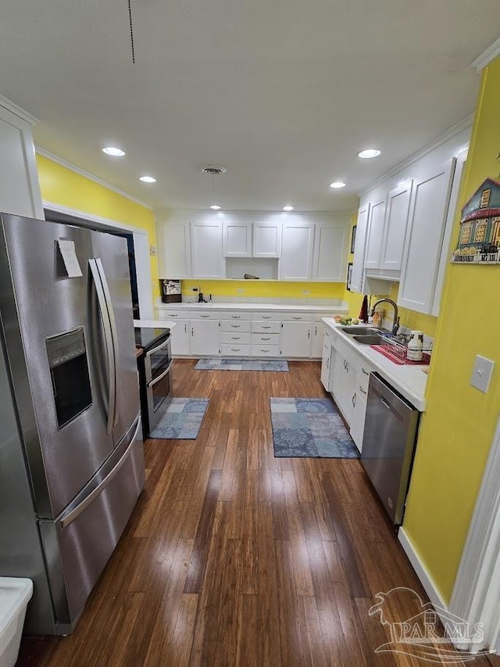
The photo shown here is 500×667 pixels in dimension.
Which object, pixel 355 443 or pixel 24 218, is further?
pixel 355 443

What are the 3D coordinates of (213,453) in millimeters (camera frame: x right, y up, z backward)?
(-316, -1040, -2434)

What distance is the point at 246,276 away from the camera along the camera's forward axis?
15.9ft

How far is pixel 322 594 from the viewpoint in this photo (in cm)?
139

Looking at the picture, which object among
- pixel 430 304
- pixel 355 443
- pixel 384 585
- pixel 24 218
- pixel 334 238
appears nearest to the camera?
pixel 24 218

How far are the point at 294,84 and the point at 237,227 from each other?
10.8 feet

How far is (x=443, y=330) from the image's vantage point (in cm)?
133

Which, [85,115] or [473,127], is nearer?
[473,127]

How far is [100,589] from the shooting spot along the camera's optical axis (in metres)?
1.40

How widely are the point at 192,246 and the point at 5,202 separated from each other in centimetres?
318

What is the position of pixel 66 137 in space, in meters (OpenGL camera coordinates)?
(-1.24, 1.32, -1.88)

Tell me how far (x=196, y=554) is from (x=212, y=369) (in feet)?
9.42

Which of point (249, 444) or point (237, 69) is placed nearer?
point (237, 69)

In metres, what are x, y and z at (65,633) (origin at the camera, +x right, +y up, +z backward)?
(-0.80, -1.30, -1.21)

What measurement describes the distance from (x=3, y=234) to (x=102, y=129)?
134cm

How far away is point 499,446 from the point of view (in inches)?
39.0

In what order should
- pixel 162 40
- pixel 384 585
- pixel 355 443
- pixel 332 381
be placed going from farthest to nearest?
pixel 332 381, pixel 355 443, pixel 384 585, pixel 162 40

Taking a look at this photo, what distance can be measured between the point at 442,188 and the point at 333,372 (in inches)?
81.6

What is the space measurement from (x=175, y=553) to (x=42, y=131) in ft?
8.87

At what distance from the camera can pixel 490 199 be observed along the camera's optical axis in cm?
106

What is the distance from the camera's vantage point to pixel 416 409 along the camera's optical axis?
1526 mm

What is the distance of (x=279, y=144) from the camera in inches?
77.2

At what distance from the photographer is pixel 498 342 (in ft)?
3.34
